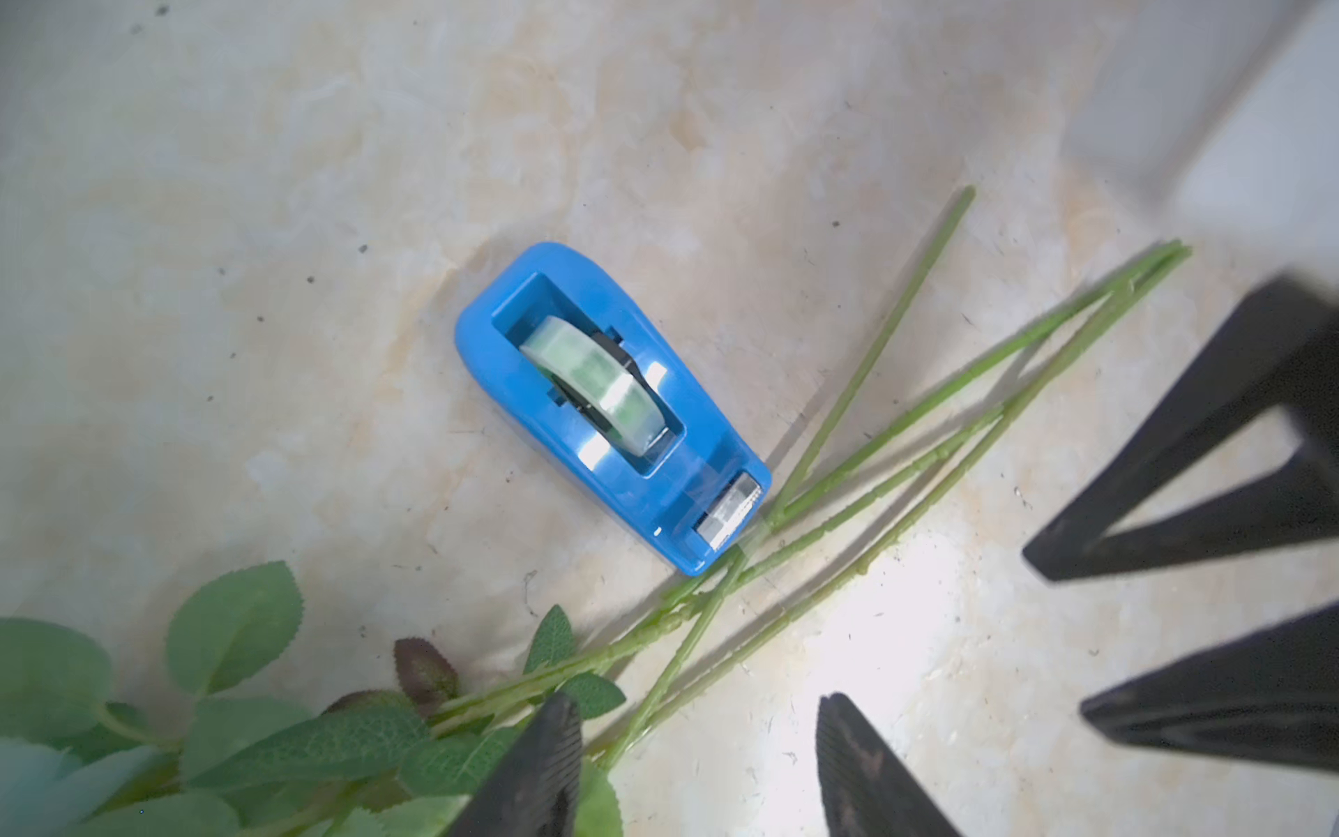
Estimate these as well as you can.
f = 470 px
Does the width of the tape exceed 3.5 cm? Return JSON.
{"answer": false}
